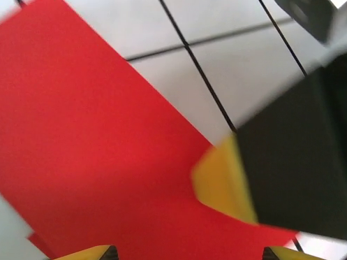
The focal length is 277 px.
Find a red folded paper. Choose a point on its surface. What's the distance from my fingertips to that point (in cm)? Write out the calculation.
Where the fingertips would meet: pixel (190, 259), depth ≈ 9.4 cm
Red folded paper: pixel (104, 150), depth ≈ 17.0 cm
Forward = object depth − fingertip depth = 17.0 − 9.4 = 7.6 cm
Right of the fingertips ≈ -5.2 cm
Down from the fingertips ≈ -3.9 cm
Distance = √(forward² + right² + down²) = √(7.6² + (-5.2)² + (-3.9)²) = 10.0 cm
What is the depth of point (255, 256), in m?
0.18
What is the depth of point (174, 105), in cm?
19.6
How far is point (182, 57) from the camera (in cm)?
21.1
